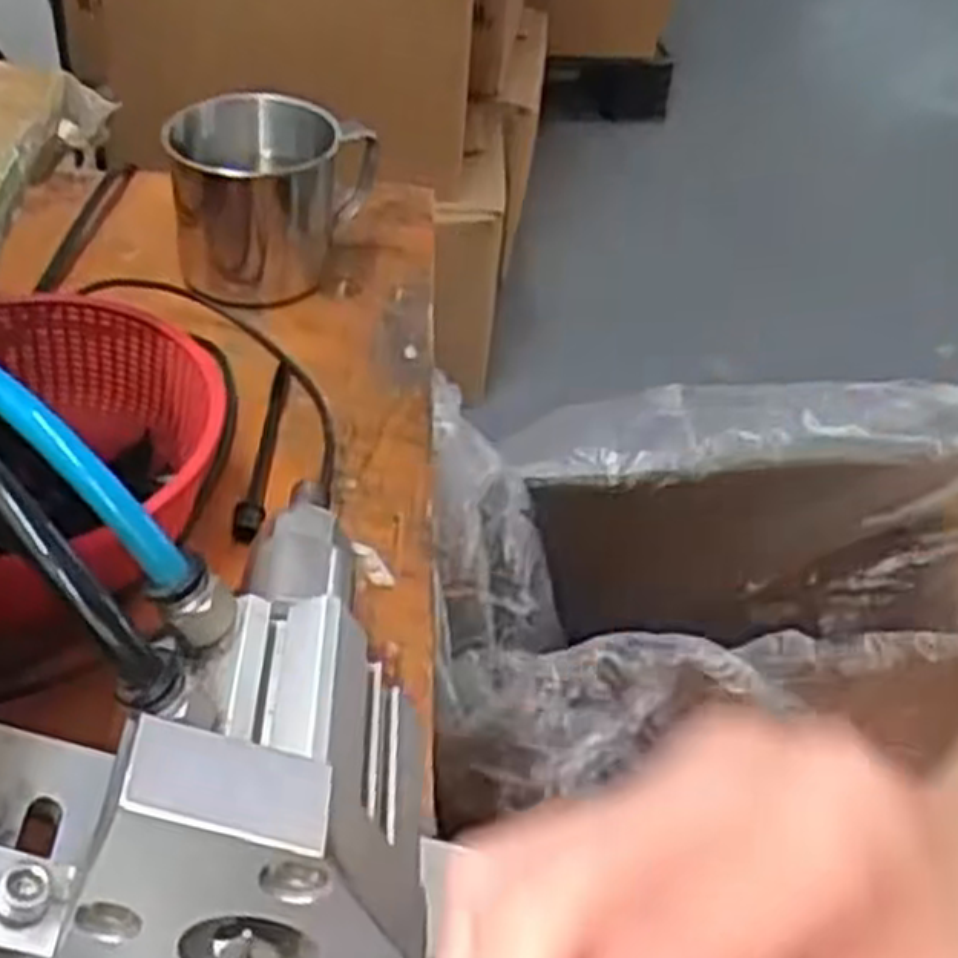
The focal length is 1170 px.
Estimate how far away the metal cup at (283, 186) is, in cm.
51.5
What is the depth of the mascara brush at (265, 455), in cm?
43.1
